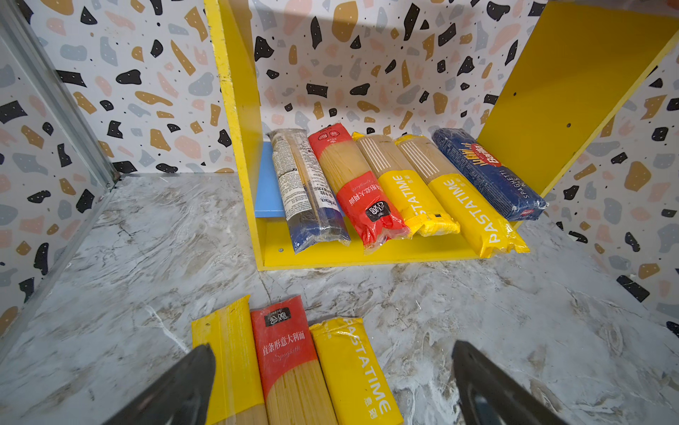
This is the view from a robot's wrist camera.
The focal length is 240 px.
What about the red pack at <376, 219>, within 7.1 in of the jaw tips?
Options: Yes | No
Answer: No
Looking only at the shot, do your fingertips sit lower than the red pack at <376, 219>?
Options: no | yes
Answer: yes
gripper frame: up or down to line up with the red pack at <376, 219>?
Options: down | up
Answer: down
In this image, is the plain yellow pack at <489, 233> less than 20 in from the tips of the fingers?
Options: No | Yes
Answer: Yes
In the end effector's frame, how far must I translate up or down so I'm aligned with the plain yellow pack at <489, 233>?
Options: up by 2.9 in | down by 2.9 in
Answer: down by 2.9 in
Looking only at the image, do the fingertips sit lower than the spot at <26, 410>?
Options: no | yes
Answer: no
